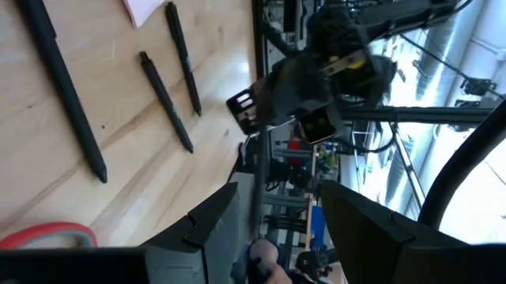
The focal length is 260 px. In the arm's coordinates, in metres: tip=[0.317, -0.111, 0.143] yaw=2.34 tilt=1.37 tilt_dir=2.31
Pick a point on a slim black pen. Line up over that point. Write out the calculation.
Slim black pen: at (148, 66)
Spot straight below the gripper: (8, 161)
Gap right in the picture: about 0.129 m
Gap up in the picture: about 0.040 m
Picture right, in the arm's axes = (cos(yaw), sin(yaw)) = (cos(2.34), sin(2.34)) = (-0.696, 0.718)
Picture up, in the arm's axes = (-sin(yaw), cos(yaw)) = (-0.718, -0.696)
Move = gap right * picture right + gap up * picture up = 0.129 * (-0.696, 0.718) + 0.040 * (-0.718, -0.696) = (-0.119, 0.065) m
Target = tip + move = (0.317, -0.111) + (-0.119, 0.065) = (0.198, -0.046) m
Length of the move = sqrt((-0.119)^2 + 0.065^2) = 0.136 m
Lined up already (within 0.02 m)? 0.136 >= 0.02, so no
